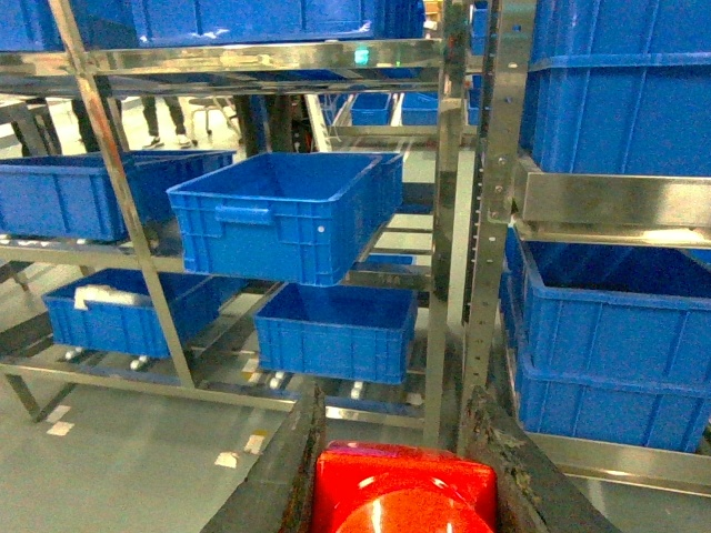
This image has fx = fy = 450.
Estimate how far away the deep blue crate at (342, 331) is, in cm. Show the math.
True size ~ 42.3 cm
Endpoints: (256, 323), (412, 338)
Size in pixels = sqrt((412 - 256)**2 + (338 - 323)**2) = 157 px
Depth = focal length * true size / size in pixels = 450 * 42.3 / 157 = 121.2 cm
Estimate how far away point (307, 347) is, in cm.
121.2
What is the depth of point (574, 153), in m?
0.611
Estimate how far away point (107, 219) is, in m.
1.050
